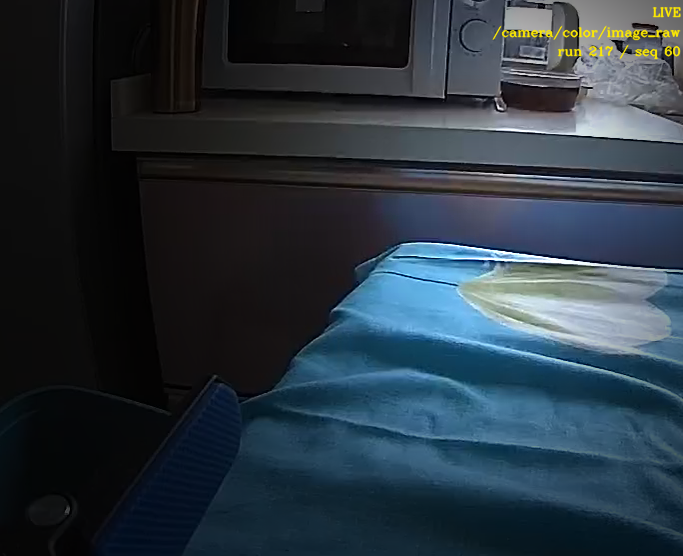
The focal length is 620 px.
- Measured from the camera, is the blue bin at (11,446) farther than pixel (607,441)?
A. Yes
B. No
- A
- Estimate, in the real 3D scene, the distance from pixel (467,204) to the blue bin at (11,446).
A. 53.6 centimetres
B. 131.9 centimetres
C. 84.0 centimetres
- A
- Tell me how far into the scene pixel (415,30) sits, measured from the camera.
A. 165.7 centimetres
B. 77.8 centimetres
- B
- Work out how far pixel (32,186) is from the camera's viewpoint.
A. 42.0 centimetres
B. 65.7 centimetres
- B
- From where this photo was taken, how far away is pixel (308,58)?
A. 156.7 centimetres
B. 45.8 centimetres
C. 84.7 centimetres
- C
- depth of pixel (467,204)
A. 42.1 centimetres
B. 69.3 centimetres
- B
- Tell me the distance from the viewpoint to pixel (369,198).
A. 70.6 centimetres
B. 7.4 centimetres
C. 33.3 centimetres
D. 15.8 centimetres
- A
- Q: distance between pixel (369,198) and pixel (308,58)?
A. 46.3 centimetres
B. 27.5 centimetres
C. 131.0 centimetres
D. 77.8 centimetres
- B
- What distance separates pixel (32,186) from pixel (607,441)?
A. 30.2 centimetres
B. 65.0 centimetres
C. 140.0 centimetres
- B
